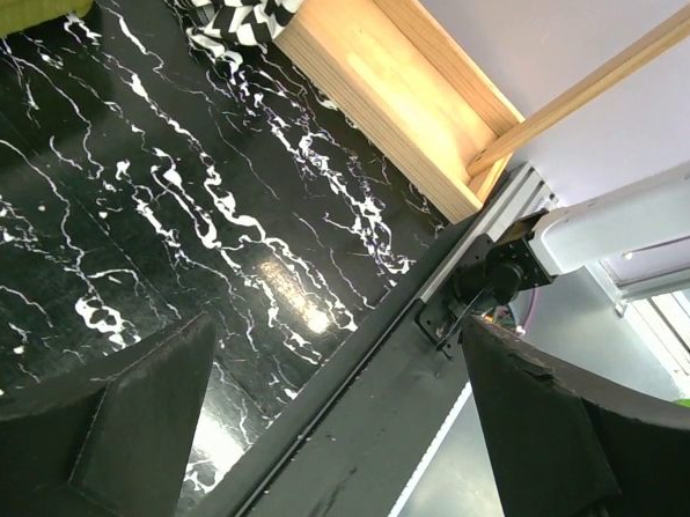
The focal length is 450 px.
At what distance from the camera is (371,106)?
0.59 meters

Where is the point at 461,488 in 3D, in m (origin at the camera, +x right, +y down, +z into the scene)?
(0.135, 0.268, 0.517)

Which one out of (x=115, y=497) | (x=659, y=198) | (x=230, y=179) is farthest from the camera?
(x=230, y=179)

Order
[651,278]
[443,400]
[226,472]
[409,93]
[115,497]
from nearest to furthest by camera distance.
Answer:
1. [115,497]
2. [226,472]
3. [443,400]
4. [409,93]
5. [651,278]

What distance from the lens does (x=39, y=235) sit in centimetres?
39.7

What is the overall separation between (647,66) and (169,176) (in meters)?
0.64

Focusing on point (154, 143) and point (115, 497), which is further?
point (154, 143)

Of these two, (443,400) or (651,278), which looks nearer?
(443,400)

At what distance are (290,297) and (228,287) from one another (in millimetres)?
68

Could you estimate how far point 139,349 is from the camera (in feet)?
0.35

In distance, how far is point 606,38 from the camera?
63.0 centimetres

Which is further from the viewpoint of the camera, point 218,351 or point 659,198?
point 218,351

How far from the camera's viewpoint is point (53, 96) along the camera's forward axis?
1.447 feet

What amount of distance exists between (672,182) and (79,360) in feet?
1.71

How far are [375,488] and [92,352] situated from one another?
0.31 m

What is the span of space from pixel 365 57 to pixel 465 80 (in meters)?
0.18

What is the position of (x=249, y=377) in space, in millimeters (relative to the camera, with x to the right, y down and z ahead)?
(-95, 118, 445)

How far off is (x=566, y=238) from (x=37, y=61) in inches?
21.89

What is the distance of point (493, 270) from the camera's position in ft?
1.70

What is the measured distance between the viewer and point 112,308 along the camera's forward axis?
40.6 cm

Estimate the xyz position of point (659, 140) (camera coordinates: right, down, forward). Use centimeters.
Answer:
(46.9, -17.6, 66.6)

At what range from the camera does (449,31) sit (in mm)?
748

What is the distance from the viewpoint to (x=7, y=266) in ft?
1.24
